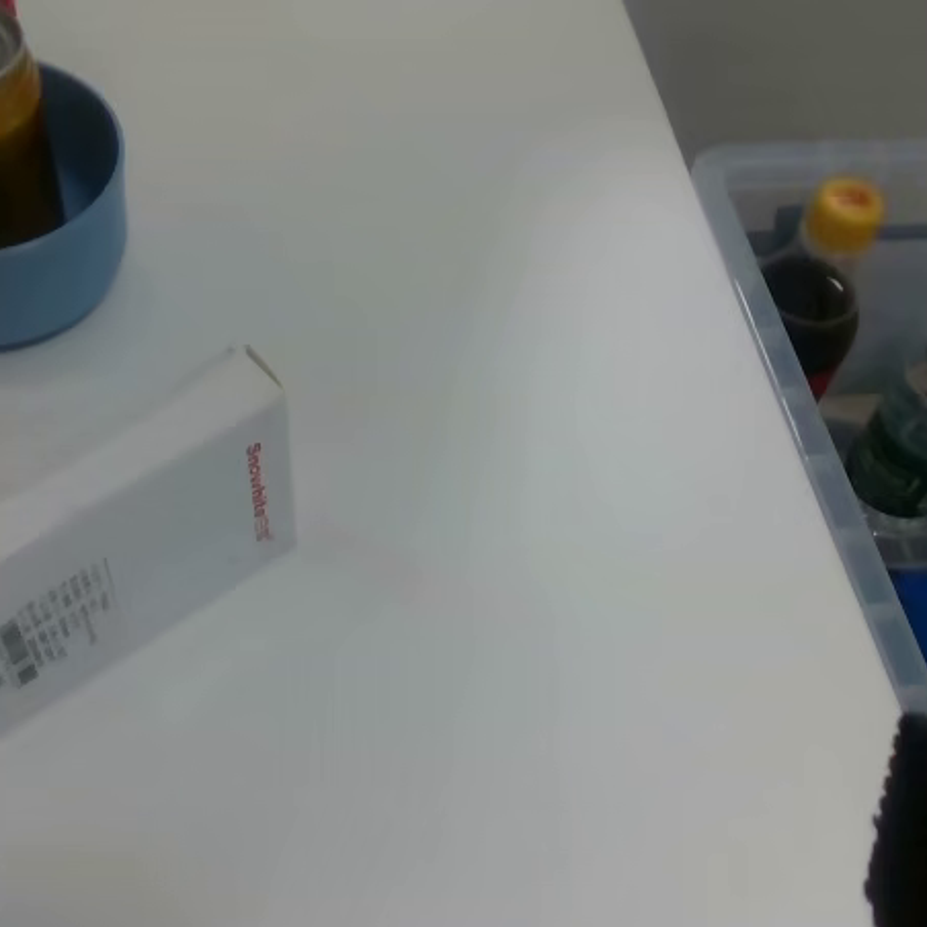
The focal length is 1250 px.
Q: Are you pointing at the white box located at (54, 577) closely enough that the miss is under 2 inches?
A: No.
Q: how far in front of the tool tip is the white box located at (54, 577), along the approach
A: 23.0 centimeters.
